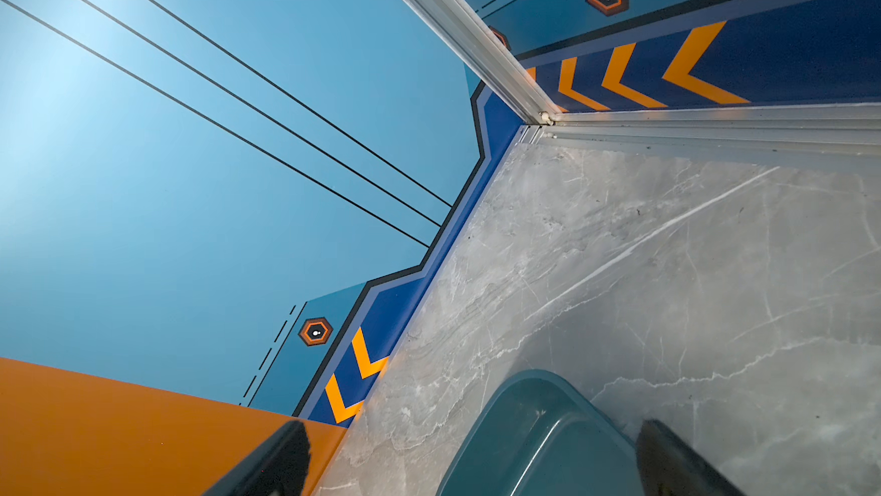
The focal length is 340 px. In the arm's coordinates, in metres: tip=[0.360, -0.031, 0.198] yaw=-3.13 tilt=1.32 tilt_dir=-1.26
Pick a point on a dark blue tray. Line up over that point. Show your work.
Dark blue tray: at (548, 474)
Spot straight below the gripper: (715, 494)
Error right in the image ≈ -0.109 m
Error up in the image ≈ 0.021 m
Image right, in the arm's axes = (cos(yaw), sin(yaw)) = (cos(-3.13), sin(-3.13)) = (-1.000, -0.012)
Image up, in the arm's axes = (-sin(yaw), cos(yaw)) = (0.012, -1.000)
Move = error right × image right + error up × image up = -0.109 × (-1.000, -0.012) + 0.021 × (0.012, -1.000) = (0.109, -0.020) m
New position = tip + move = (0.360, -0.031) + (0.109, -0.020) = (0.469, -0.051) m
Distance to move = √(0.109² + (-0.020)²) = 0.111 m
Lined up already (within 0.02 m)? 0.111 ≥ 0.02, so no
